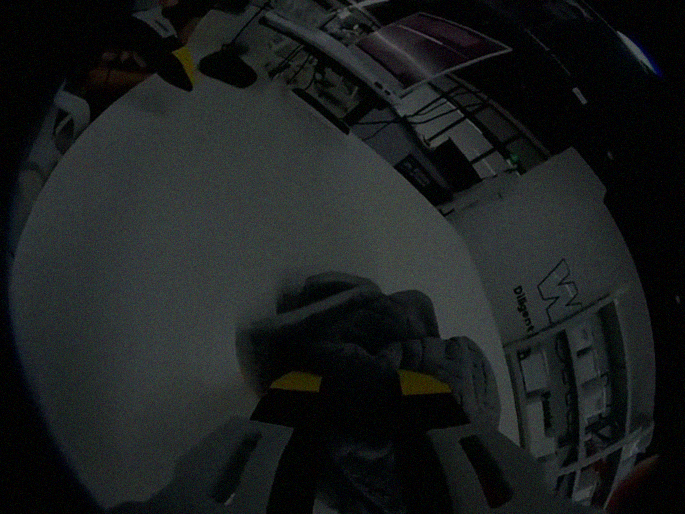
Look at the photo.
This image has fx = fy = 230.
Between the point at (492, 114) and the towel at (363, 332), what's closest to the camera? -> The towel at (363, 332).
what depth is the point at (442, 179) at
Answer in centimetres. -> 218.7 centimeters.
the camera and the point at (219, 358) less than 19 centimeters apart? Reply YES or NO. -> YES.
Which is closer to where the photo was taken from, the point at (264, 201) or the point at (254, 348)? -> The point at (254, 348).
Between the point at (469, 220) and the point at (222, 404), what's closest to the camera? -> The point at (222, 404).
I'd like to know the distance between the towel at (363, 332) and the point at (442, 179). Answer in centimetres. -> 246.8 centimeters.
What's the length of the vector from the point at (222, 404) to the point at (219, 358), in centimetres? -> 2.6 centimeters.
